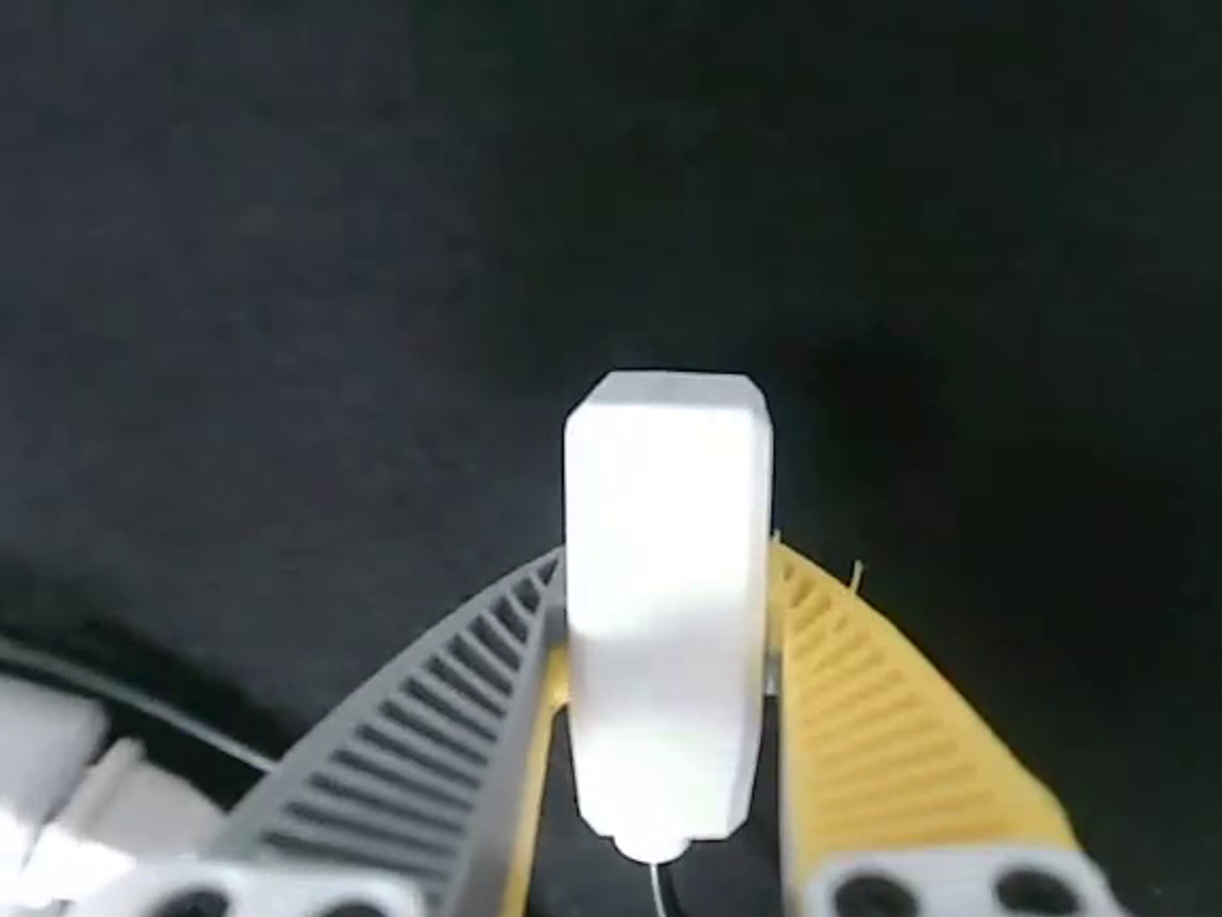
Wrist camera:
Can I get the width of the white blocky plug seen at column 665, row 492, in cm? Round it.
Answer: 2 cm
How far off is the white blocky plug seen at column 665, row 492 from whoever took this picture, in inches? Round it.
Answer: 4 in
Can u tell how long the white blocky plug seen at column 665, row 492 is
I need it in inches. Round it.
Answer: 2 in
